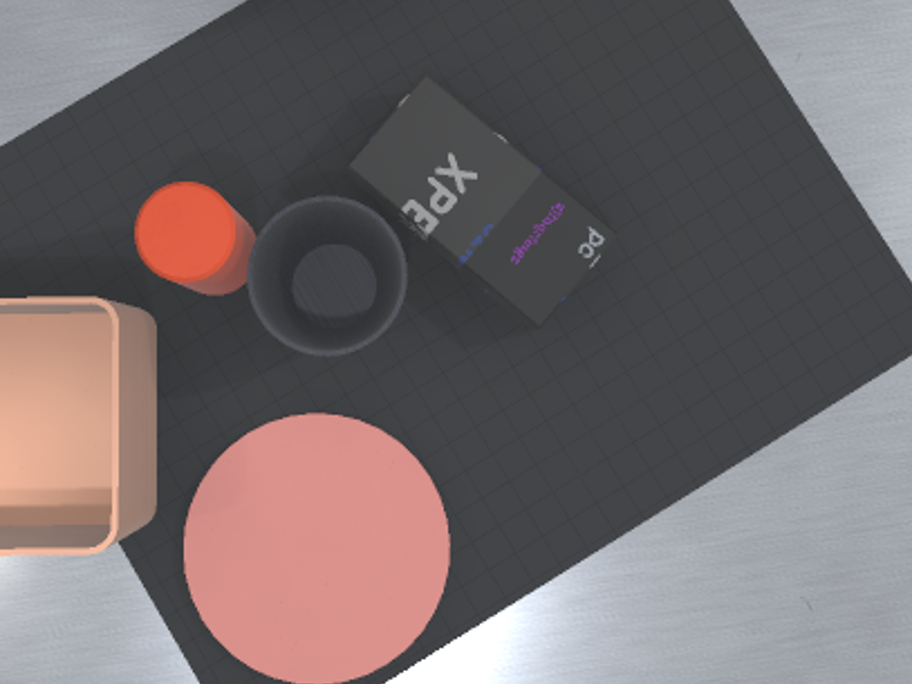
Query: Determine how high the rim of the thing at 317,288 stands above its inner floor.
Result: Approximately 5 cm.
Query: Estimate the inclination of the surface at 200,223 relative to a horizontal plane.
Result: Approximately 0°.
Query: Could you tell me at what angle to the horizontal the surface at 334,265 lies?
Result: Approximately 0°.
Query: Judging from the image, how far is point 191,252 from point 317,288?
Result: Approximately 8 cm.
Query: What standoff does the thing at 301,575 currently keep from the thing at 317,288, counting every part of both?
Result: Approximately 3 cm.
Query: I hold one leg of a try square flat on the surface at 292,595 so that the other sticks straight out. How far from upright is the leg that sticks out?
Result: Approximately 0°.
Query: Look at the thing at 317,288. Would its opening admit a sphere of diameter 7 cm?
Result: No.
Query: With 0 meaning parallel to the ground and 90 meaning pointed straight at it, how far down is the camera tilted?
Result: Approximately 87°.
